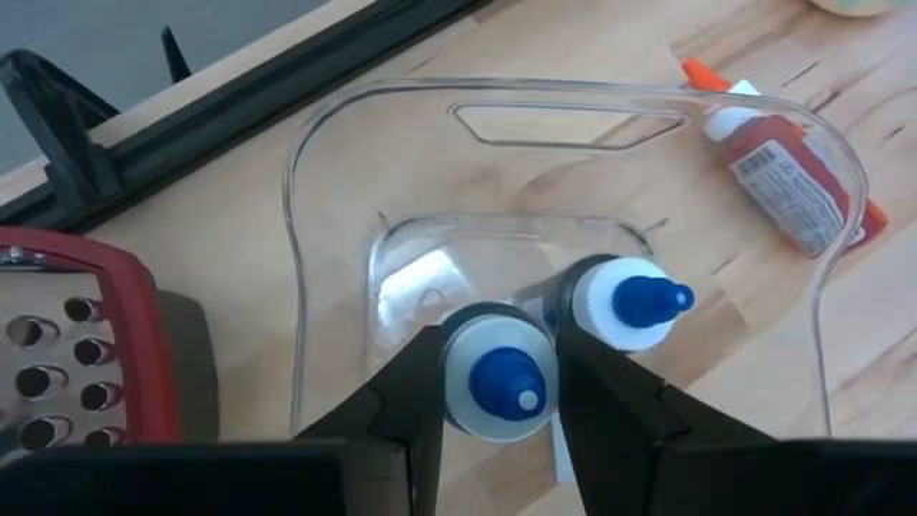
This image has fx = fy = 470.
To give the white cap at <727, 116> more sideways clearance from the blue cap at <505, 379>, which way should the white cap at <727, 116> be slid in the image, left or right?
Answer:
right
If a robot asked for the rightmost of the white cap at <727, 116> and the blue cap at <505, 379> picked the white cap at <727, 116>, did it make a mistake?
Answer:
no
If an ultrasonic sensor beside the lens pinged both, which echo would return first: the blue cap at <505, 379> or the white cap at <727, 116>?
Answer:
the blue cap
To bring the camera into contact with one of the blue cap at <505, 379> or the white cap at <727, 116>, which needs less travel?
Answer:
the blue cap
